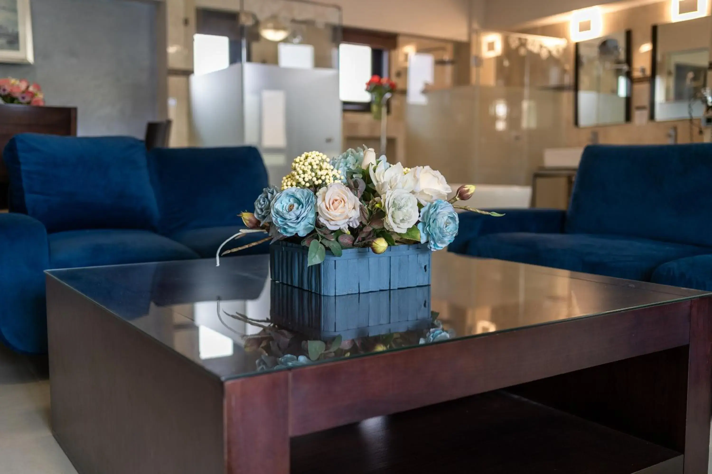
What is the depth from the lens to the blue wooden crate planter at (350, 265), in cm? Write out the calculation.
Opposite edges: (269, 267), (430, 271)
Real size across the view ~ 33.8 cm
Size in the image = sqrt((430 - 269)**2 + (271 - 267)**2) = 161 px
Focal length ~ 670 px
Distance = focal length * real size / size in the image = 670 * 33.8 / 161 = 140.7 cm
